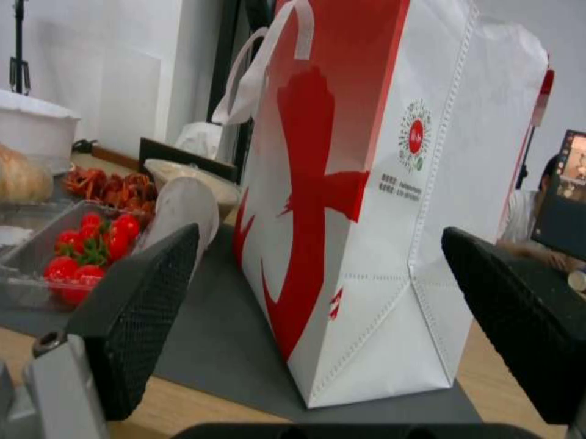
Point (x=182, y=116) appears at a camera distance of 0.89 m.
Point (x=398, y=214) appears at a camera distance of 0.24 m.
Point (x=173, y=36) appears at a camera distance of 0.78 m.
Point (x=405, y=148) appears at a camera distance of 0.23 m.
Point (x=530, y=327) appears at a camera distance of 0.08 m.
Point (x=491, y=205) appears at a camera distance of 0.29 m.
